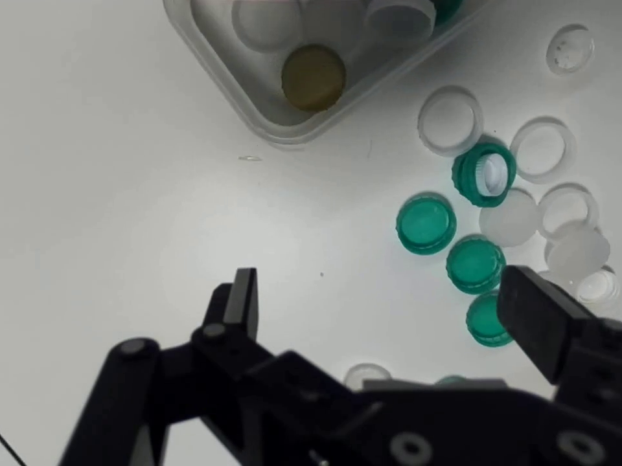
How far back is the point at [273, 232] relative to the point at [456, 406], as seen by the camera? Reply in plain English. 8.9 in more distance.
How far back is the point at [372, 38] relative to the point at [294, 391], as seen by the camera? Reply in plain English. 7.4 in more distance.
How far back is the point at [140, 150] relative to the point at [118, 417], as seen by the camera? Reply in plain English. 8.1 in more distance.
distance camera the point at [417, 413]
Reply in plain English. Approximately 3.3 in.
